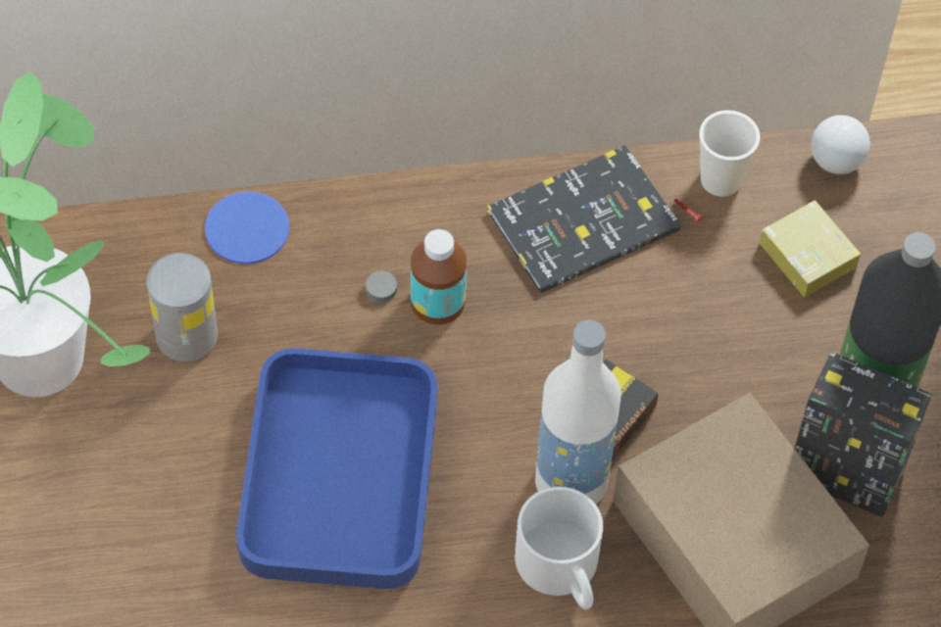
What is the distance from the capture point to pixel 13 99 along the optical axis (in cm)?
236.6

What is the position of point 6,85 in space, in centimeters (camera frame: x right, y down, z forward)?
(-58.0, -28.5, 313.1)

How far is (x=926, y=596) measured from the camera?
2566mm

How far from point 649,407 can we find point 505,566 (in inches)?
9.25

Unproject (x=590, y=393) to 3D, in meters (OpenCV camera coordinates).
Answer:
(0.116, 0.077, 2.424)

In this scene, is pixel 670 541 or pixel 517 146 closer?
pixel 670 541

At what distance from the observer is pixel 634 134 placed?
342.5 cm

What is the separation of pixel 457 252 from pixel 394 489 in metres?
0.26

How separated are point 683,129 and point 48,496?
118.9cm

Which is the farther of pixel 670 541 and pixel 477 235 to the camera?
pixel 477 235

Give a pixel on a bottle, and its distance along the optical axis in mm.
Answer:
[579,418], 2442 mm

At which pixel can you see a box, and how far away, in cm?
(860, 432), 249.6 cm

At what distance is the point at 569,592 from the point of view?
2.56 metres

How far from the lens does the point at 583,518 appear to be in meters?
2.57

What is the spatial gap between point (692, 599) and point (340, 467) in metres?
0.39

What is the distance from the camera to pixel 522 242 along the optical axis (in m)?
2.76

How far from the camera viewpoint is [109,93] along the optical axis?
3176 mm

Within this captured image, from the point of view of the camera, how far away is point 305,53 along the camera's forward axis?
3163 mm
